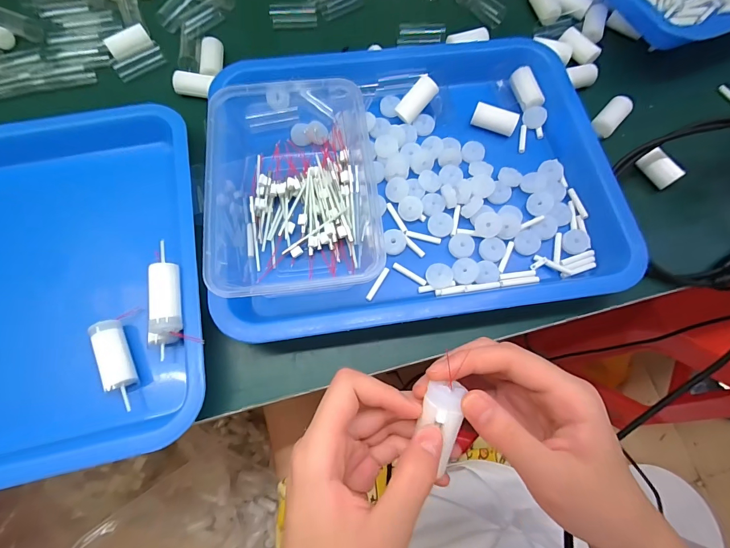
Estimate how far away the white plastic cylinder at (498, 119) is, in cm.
33.6
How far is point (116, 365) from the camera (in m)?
0.25
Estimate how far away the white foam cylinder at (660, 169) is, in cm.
32.5
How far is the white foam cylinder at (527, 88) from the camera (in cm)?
34.8
